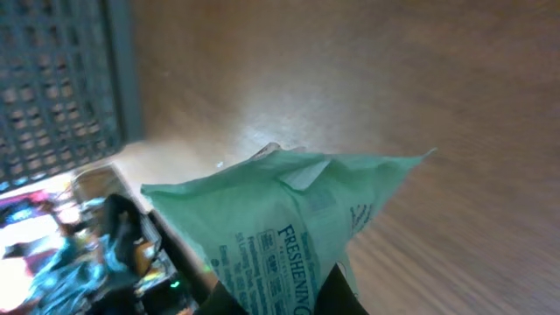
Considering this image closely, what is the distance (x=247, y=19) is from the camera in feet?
0.781

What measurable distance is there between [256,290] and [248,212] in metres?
0.017

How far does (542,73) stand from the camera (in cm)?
11.5

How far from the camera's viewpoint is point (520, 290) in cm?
14.0

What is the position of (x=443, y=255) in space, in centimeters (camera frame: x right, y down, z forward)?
(9.7, 5.8, 16.4)

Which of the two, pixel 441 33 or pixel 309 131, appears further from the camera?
pixel 309 131

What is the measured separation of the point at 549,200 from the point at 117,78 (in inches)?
21.34

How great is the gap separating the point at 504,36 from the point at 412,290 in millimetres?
154

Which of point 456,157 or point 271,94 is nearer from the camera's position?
point 456,157

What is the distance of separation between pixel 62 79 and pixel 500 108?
504mm

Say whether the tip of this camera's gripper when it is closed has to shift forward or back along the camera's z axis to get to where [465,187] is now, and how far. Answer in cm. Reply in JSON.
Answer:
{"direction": "forward", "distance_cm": 5.2}

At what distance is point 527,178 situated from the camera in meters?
0.127

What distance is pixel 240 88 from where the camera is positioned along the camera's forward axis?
271 millimetres

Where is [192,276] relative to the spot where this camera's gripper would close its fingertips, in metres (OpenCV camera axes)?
(-0.153, 0.183, 0.416)

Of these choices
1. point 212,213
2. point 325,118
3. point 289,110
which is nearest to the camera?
point 212,213

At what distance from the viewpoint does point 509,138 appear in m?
0.127

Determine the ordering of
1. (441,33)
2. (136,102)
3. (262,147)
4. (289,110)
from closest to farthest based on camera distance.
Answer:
(441,33) < (289,110) < (262,147) < (136,102)

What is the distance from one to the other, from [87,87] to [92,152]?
117 mm

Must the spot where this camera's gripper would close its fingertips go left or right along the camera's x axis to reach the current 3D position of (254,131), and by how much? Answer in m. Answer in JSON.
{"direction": "left", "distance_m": 0.022}

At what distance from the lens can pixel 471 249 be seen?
152mm

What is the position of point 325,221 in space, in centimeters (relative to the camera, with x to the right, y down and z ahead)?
(1.2, 1.6, 6.8)

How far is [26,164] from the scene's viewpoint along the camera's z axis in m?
0.424

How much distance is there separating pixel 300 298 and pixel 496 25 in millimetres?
139

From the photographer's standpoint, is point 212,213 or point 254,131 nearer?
point 212,213

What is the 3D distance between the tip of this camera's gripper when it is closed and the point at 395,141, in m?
0.111

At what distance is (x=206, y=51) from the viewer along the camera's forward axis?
29.9cm

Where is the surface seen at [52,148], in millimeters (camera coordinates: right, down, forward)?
(-349, -13, 437)
